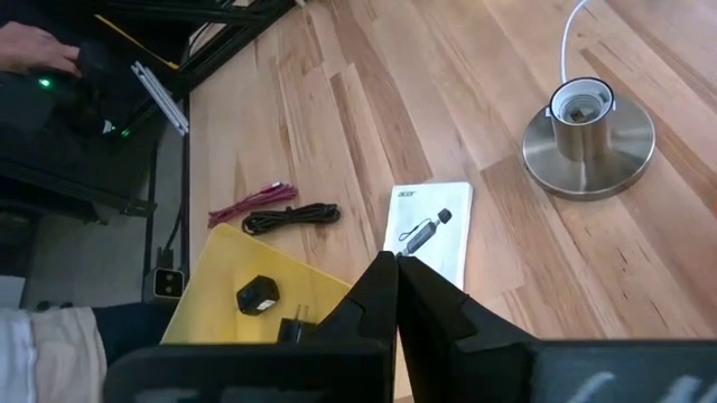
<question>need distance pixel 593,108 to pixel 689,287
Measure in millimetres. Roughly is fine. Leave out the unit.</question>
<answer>145</answer>
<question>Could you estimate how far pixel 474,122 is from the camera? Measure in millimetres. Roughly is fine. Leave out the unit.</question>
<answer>393</answer>
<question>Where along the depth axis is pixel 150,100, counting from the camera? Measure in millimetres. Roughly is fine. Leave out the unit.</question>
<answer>826</answer>
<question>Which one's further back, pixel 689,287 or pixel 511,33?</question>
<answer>pixel 511,33</answer>
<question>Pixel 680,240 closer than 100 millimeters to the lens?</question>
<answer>No.</answer>
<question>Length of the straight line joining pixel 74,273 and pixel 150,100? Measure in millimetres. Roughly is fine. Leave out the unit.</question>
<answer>3000</answer>
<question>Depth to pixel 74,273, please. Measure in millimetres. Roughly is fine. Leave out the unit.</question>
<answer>2979</answer>
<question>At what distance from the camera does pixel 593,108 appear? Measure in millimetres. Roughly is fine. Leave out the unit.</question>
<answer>269</answer>
